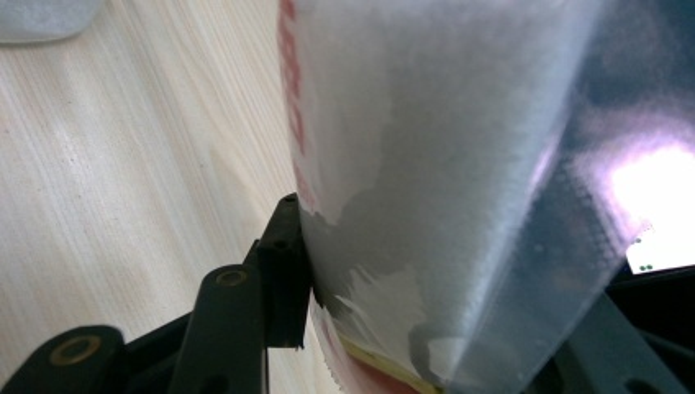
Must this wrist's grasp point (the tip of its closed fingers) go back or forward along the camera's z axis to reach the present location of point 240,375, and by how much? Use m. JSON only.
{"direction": "back", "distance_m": 0.062}

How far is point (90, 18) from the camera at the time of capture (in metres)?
0.203

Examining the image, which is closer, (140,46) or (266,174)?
(140,46)

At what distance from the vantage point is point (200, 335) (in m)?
0.058

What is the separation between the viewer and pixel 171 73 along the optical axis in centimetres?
25.7

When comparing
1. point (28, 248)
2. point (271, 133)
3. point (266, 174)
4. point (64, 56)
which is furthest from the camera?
point (271, 133)

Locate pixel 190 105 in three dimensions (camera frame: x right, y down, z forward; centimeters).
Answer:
(-11.4, -6.7, 26.1)

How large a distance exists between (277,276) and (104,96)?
20.1 cm

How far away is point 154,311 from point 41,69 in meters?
0.144

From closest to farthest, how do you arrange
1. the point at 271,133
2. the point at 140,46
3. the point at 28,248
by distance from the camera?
the point at 28,248, the point at 140,46, the point at 271,133

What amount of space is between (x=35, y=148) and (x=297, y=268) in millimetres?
178

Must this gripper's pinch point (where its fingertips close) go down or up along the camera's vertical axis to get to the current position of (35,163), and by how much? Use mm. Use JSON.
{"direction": "up", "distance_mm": 23}

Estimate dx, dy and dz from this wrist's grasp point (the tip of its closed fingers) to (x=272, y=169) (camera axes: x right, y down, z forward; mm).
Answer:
(-72, -29, 195)

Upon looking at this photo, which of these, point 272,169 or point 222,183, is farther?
point 272,169

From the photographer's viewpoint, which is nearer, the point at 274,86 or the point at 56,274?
the point at 56,274

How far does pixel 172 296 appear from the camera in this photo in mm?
205

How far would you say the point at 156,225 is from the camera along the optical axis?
21.2cm

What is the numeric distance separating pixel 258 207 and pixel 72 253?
126 mm

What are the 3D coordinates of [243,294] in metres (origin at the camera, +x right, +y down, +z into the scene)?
(-0.020, 0.019, 0.068)

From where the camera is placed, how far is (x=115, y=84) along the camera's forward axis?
0.724 feet

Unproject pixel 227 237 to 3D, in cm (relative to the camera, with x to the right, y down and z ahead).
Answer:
(-8.3, 2.8, 24.8)

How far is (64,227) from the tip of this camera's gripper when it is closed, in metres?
0.162

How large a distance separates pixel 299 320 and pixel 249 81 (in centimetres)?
28.6

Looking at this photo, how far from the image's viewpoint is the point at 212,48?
0.978 ft

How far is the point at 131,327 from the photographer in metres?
0.184

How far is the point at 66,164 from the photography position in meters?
0.185
